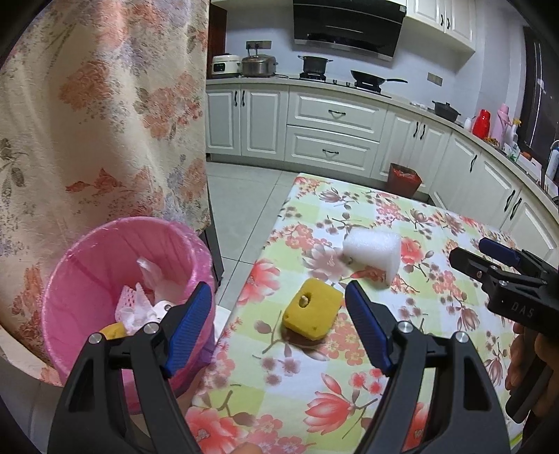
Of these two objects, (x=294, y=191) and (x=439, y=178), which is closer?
(x=294, y=191)

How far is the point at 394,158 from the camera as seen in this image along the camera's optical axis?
1.453 m

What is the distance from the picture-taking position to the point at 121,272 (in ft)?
0.929

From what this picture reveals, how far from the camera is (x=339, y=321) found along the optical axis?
243mm

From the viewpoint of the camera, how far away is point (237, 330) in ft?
0.753

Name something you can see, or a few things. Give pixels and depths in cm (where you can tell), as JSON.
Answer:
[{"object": "yellow sponge", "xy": [312, 308], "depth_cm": 22.5}, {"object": "pink-lined bin", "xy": [119, 290], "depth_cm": 28.8}, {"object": "white foam block", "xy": [373, 252], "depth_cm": 27.1}, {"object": "floral curtain", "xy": [105, 122]}, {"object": "floral table", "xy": [349, 349], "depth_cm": 21.5}]

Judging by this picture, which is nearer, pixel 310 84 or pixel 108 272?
pixel 108 272

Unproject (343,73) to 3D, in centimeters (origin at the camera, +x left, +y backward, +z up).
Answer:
(-59.3, -151.9, 143.0)

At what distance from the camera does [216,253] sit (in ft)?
2.729

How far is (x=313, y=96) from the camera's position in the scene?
1323 mm

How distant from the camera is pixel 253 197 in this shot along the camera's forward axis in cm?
149.1

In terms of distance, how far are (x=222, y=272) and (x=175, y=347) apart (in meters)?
0.919

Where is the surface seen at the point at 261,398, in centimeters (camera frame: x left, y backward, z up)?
(1.7, -17.1, -17.4)

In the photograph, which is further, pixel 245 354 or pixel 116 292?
pixel 116 292

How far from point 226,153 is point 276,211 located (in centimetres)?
81.7

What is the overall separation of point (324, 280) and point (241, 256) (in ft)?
2.793

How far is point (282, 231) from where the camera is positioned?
35.9 cm

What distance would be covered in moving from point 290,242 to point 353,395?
0.794ft
